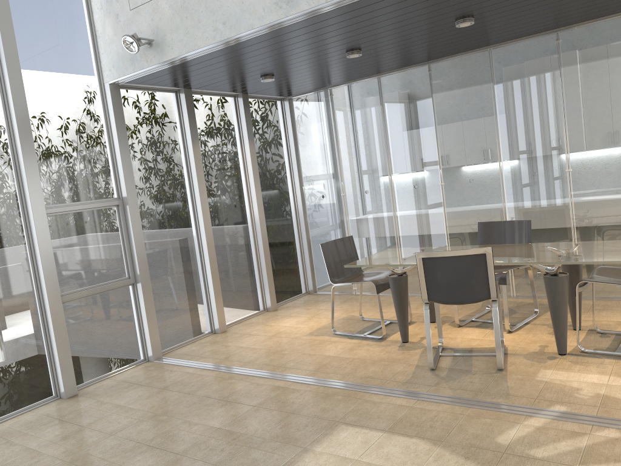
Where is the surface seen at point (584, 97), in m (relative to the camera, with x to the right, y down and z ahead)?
(2.65, -1.31, 5.19)

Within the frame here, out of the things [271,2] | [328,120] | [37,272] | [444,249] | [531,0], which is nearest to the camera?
[271,2]

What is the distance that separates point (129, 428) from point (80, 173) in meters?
2.34

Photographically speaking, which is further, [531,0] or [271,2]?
[531,0]

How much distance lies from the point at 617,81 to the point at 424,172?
2.09m

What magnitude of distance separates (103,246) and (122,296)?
20.6 inches

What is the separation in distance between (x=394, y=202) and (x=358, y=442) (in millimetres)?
3856

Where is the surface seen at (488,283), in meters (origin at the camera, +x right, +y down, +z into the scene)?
(1.29, 0.37, 3.89)

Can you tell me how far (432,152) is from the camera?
6.16m

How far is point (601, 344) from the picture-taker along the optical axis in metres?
4.18

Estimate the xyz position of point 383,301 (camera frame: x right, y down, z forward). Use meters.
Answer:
(0.88, 0.83, 6.49)

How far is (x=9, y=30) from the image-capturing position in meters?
4.30

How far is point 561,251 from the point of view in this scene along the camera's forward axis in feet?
14.0

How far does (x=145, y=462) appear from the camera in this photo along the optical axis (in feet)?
10.6

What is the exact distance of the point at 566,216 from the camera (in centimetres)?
544

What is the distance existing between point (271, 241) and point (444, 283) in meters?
3.36

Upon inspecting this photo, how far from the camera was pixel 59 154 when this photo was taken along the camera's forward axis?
15.4 feet

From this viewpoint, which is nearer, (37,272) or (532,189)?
(37,272)

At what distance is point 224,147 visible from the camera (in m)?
6.35

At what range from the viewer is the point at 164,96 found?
5.67 meters

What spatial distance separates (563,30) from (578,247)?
89.9 inches

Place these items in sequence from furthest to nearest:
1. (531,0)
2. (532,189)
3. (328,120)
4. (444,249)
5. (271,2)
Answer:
1. (328,120)
2. (532,189)
3. (444,249)
4. (531,0)
5. (271,2)

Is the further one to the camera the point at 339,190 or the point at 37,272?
the point at 339,190
